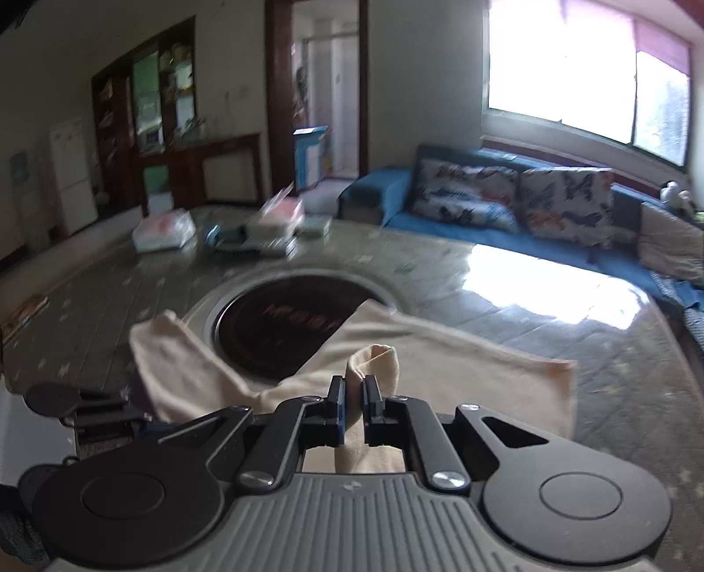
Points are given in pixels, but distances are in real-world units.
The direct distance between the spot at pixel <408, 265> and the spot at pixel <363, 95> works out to 1.96 metres.
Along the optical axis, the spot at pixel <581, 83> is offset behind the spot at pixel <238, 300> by 1.28 metres.
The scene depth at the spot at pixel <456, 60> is 1.57 metres.
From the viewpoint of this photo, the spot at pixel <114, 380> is 0.30 metres away.
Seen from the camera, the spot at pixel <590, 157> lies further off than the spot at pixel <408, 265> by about 1.39 metres.
